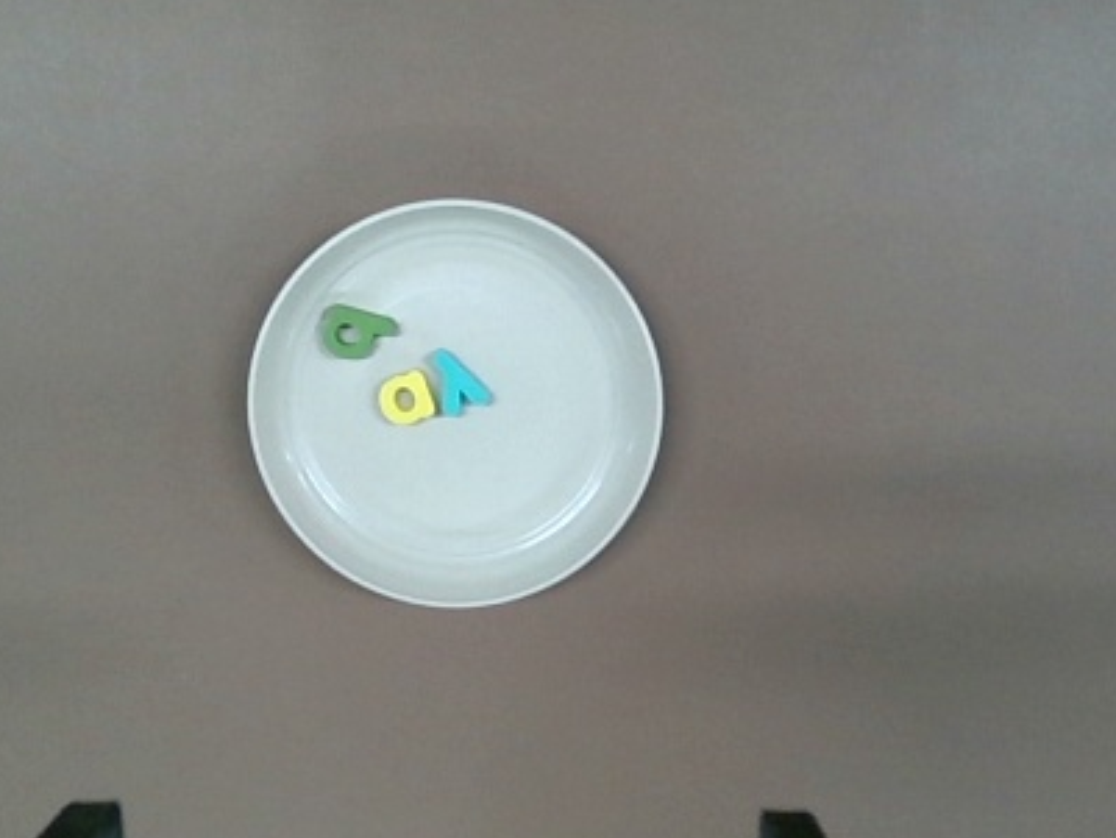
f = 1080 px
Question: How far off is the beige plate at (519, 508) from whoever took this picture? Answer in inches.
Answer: ~21.5 inches.

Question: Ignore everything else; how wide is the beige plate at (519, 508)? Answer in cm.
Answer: ~19.9 centimeters.

